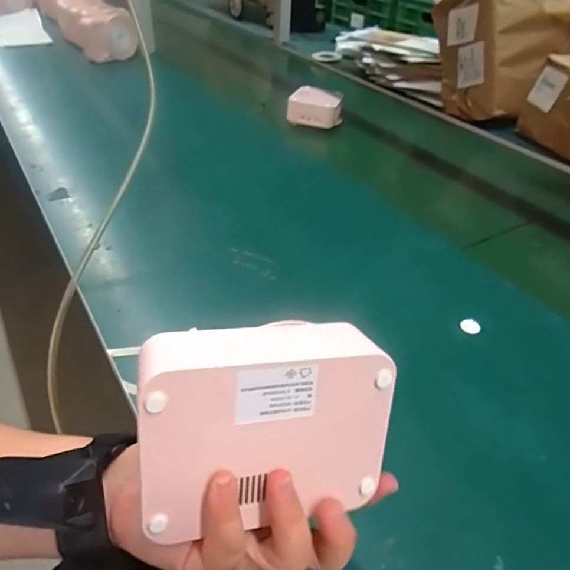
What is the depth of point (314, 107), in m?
0.947
